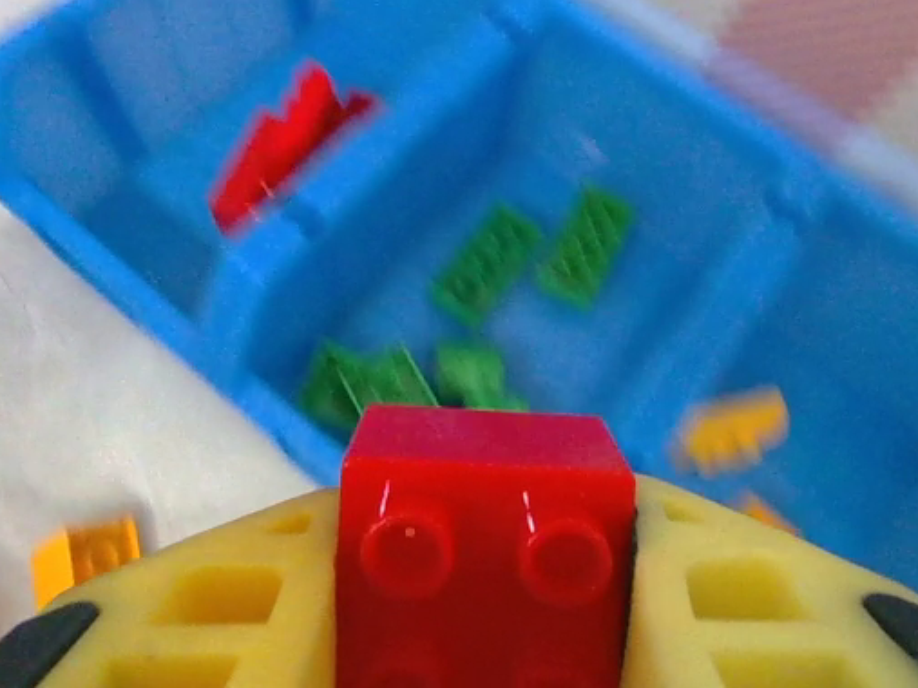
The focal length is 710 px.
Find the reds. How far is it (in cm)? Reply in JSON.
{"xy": [283, 147], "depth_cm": 35.7}
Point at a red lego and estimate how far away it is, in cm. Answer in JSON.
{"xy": [487, 515], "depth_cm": 7.3}
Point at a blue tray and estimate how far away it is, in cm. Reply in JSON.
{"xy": [111, 209], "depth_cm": 38.6}
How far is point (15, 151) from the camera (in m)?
0.326
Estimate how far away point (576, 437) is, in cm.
8.3
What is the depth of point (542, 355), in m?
0.376
